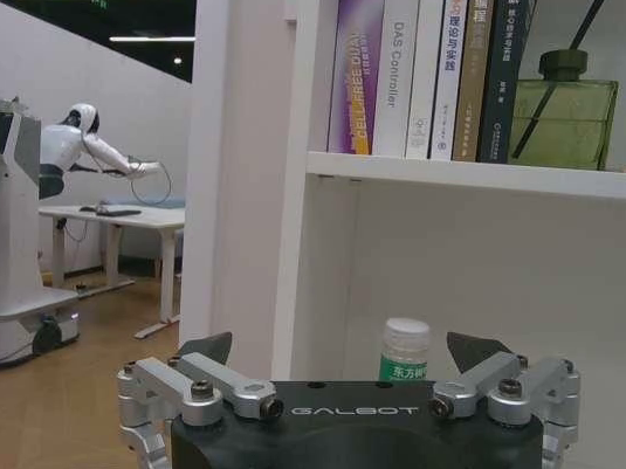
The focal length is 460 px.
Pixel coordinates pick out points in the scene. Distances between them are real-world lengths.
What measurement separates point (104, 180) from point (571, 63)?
4236 mm

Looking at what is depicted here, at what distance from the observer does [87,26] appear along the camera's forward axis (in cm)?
604.2

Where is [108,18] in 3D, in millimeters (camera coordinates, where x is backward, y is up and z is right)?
(-5970, 2829, -2675)

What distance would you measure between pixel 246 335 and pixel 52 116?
3.901 m

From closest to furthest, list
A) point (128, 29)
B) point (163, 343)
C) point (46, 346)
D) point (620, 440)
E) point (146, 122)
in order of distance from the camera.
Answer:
point (620, 440) < point (46, 346) < point (163, 343) < point (146, 122) < point (128, 29)

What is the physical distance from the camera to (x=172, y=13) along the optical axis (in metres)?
5.960

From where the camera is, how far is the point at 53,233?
10.648ft

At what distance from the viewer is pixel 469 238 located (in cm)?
57.4

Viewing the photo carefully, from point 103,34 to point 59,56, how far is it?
8.135ft

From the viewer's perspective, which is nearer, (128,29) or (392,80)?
(392,80)

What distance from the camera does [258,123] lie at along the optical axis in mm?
653

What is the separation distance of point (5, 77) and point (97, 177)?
988 millimetres

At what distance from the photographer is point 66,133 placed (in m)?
2.572

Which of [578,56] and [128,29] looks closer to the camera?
[578,56]

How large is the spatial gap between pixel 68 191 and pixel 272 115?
11.984 feet

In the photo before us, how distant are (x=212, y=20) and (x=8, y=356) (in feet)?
7.553

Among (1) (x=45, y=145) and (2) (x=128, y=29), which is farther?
(2) (x=128, y=29)

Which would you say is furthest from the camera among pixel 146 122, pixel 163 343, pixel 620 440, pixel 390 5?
pixel 146 122

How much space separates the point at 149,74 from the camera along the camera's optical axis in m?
4.787

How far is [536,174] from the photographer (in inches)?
13.04

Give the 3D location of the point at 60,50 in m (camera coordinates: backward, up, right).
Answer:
(-3.853, 1.549, -2.130)

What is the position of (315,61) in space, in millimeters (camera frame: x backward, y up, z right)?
(-374, 141, 2)

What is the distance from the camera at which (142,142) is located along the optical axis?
4.748 m
